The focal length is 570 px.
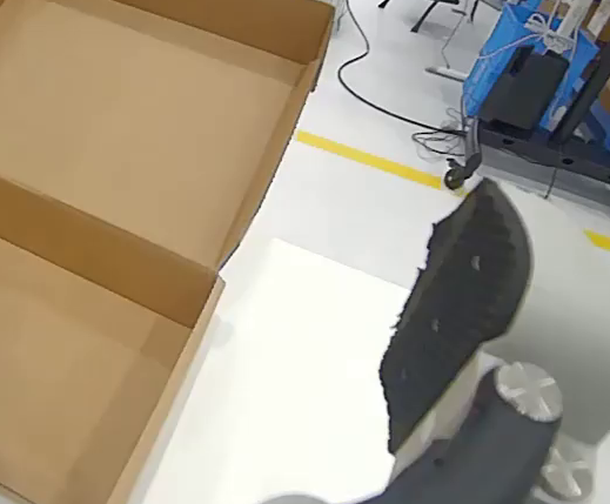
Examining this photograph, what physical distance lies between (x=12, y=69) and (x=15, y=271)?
18.2cm

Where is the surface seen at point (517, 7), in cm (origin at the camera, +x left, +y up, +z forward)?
(-80.9, 92.8, 226.1)

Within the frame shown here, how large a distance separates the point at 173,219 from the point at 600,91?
6.683ft

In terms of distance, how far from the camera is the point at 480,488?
7.7 centimetres

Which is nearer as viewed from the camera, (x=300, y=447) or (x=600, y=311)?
(x=600, y=311)

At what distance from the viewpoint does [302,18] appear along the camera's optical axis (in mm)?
449

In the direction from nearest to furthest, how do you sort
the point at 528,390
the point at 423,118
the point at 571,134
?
the point at 528,390 < the point at 571,134 < the point at 423,118

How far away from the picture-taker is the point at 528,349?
0.291ft

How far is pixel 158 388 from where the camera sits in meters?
0.43

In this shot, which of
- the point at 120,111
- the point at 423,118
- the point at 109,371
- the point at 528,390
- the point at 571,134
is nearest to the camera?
the point at 528,390

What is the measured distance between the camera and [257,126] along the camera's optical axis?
47.1 cm

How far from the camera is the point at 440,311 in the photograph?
0.339 ft

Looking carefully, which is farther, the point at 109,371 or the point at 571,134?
the point at 571,134

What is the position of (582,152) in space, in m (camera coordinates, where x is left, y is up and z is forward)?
(-0.963, 0.355, 2.207)

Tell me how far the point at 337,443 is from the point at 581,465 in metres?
0.38

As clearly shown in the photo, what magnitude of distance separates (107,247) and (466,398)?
397 millimetres

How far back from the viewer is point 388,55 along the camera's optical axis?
2.89 m

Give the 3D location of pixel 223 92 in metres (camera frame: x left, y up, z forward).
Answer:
(0.069, 0.134, 0.470)

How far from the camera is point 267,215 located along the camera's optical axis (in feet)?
5.23

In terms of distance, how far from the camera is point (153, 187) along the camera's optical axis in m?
0.44

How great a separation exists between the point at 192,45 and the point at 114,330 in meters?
0.25

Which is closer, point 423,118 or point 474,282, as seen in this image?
point 474,282

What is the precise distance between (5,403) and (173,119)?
255mm
